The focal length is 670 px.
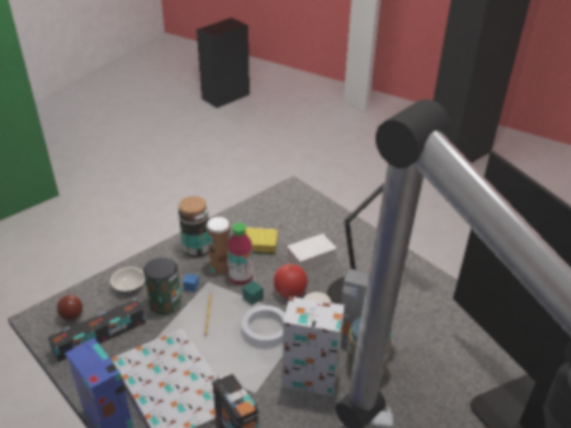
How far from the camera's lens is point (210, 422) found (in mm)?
1218

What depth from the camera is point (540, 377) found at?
1147 millimetres

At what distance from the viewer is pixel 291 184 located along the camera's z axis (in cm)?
184.4

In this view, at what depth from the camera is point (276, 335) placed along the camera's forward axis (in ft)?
4.490

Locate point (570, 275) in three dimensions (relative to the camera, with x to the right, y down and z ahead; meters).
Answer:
(0.283, 0.063, 0.692)

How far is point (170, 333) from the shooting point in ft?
4.517

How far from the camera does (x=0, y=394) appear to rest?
233.2 centimetres

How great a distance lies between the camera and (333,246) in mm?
1580

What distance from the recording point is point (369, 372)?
1.012m

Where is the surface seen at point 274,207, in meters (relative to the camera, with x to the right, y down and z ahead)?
(-0.031, -0.016, 1.762)

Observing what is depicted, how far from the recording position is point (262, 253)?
1.609 meters
